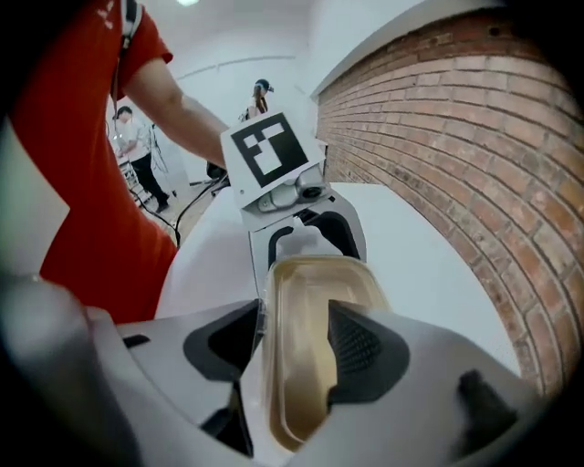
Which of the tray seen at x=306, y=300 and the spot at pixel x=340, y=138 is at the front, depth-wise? the tray seen at x=306, y=300
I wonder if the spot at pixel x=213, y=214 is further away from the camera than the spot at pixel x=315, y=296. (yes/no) yes
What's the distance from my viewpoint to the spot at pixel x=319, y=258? 5.8 in
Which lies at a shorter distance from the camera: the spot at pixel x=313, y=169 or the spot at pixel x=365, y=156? the spot at pixel x=313, y=169
